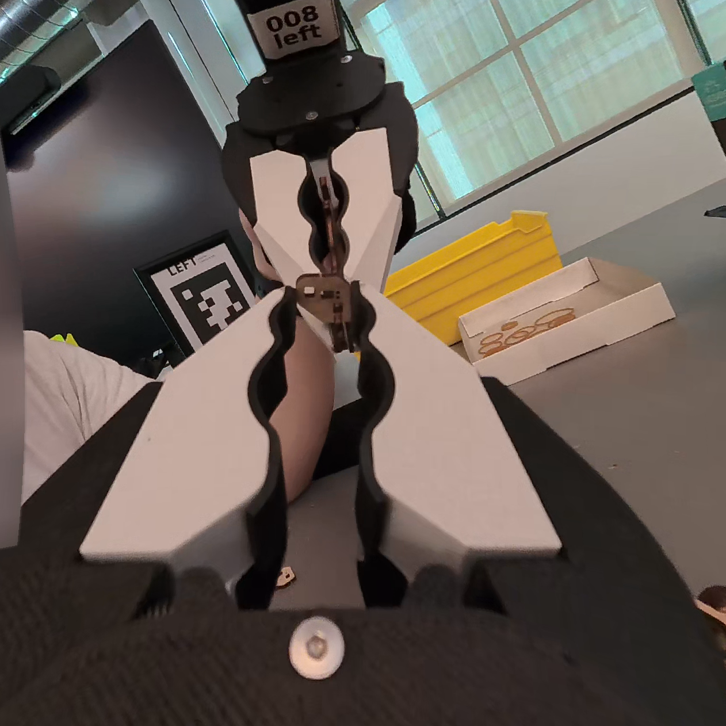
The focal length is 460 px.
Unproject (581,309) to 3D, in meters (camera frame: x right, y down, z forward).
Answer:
(0.236, -0.064, 0.529)

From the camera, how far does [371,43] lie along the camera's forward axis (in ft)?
8.745

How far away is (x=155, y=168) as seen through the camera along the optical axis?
1.526 m

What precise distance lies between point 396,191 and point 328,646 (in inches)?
6.46

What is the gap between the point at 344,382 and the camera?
28.35 inches

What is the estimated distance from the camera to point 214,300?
101.0 cm

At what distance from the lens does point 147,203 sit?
156.6 cm

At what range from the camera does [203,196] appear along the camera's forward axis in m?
1.537

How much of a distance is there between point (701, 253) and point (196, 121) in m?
1.508

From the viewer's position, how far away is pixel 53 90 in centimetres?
143.4

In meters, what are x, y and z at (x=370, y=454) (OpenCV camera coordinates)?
(0.001, 0.015, 0.080)

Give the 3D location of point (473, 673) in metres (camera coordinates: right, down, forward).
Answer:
(0.011, 0.032, 0.052)

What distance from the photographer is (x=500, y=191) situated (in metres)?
2.793

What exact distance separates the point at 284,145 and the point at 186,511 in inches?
7.10

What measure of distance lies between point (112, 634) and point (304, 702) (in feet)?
0.074

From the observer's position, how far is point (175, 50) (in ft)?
7.989

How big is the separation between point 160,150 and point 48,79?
0.419m
